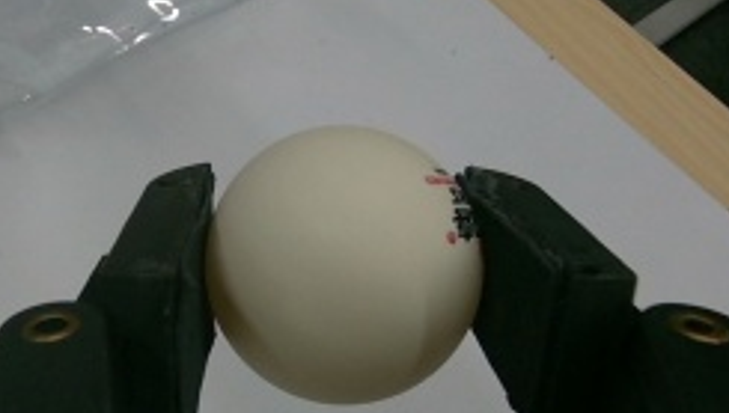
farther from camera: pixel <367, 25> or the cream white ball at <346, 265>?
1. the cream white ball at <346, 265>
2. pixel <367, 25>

2

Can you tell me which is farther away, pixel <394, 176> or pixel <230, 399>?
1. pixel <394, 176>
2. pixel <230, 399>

2

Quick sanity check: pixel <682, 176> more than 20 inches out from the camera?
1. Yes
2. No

2

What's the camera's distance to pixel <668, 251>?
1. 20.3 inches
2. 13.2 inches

2

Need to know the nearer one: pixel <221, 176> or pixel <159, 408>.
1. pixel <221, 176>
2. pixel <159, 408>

2

